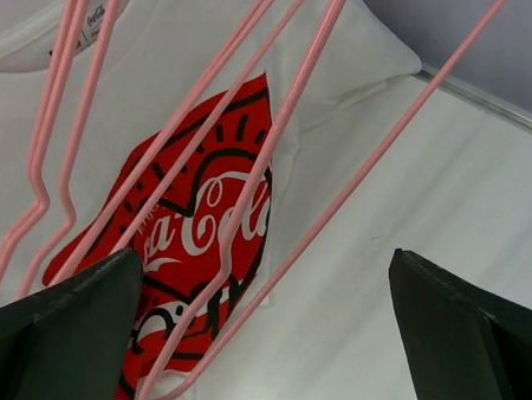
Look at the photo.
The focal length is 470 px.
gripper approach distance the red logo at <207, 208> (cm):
18.9
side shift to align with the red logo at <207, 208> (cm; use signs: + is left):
5.2
